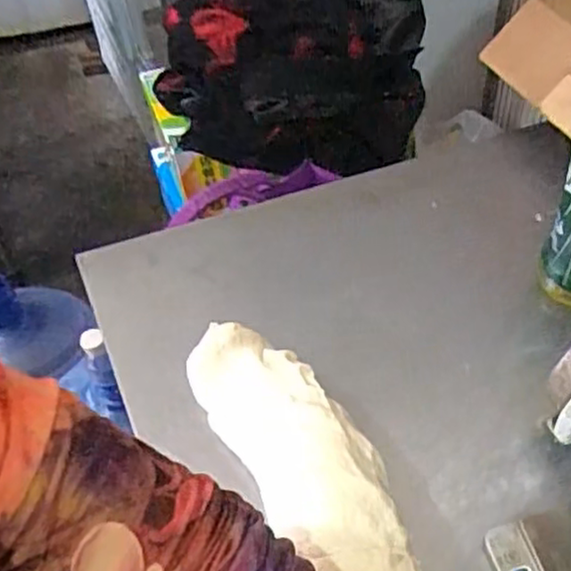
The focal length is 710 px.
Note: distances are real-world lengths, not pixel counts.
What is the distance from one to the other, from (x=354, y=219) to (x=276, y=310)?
0.130m

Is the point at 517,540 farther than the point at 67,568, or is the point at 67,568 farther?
the point at 517,540

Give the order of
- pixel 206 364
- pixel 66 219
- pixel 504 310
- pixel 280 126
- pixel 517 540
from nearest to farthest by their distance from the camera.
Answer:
pixel 517 540
pixel 206 364
pixel 504 310
pixel 280 126
pixel 66 219

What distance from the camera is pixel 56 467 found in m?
0.283

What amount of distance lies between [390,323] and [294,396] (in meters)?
0.141

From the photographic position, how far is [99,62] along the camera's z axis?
7.416 feet

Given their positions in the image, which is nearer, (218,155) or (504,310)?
(504,310)

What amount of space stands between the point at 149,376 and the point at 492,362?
0.284 m

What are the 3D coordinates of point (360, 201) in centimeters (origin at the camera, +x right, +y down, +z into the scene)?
(7.7, -8.1, 70.6)

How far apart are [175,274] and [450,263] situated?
0.246m

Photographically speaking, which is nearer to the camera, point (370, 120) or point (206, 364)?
point (206, 364)

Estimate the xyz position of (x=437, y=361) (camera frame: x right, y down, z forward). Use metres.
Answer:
(0.125, 0.063, 0.564)

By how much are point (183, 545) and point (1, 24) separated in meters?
2.405

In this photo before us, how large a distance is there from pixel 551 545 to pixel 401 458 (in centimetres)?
12.7

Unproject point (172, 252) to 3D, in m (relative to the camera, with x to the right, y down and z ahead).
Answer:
(-0.097, -0.026, 0.659)

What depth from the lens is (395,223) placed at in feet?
2.210

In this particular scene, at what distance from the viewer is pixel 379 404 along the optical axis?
0.548 meters

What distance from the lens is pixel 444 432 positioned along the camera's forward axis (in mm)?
523

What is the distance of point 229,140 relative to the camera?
3.291 ft

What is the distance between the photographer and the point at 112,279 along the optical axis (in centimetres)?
65.2

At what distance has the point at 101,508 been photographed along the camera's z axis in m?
0.286

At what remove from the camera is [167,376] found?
0.604m

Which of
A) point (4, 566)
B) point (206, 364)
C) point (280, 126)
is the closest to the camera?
point (4, 566)
